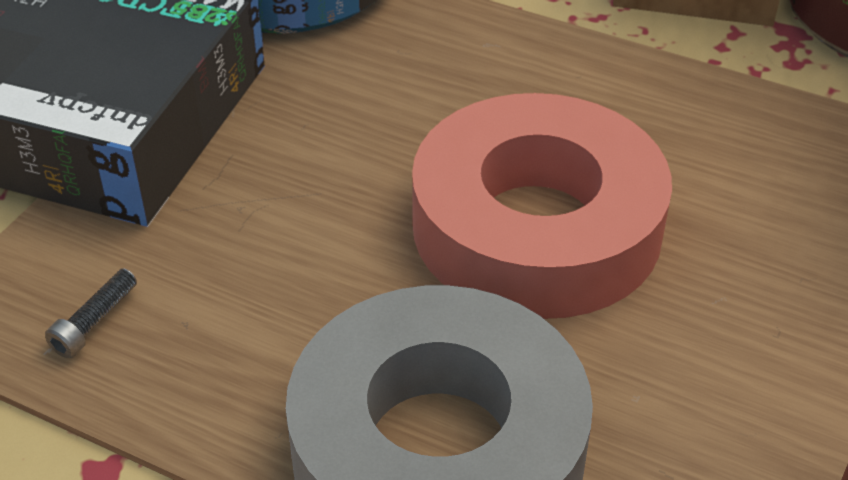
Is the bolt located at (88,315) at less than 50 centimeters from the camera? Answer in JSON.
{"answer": true}
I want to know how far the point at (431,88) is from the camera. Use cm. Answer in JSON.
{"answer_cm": 39.1}
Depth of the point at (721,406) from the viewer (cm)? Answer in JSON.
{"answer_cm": 30.5}
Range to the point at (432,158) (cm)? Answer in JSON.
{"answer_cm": 33.9}
